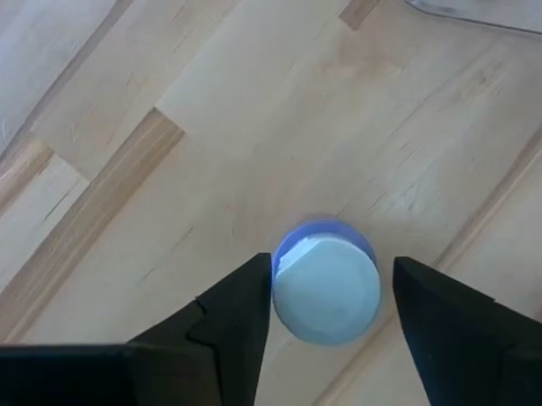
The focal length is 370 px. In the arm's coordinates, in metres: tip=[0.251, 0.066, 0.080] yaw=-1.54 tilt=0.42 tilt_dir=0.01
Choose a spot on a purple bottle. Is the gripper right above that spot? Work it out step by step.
Purple bottle: at (324, 281)
Spot straight below the gripper: (333, 270)
Gap right in the image ≈ -0.004 m
Gap up in the image ≈ -0.001 m
Image right, in the arm's axes = (cos(yaw), sin(yaw)) = (cos(-1.54), sin(-1.54)) = (0.031, -1.000)
Image up, in the arm's axes = (-sin(yaw), cos(yaw)) = (1.000, 0.031)
Move = gap right × image right + gap up × image up = -0.004 × (0.031, -1.000) + (-0.001) × (1.000, 0.031) = (-0.001, 0.004) m
Target = tip + move = (0.251, 0.066) + (-0.001, 0.004) = (0.250, 0.070) m
Distance to move = √((-0.001)² + 0.004²) = 0.004 m
Lined up (within 0.02 m)? 0.004 < 0.02, so yes
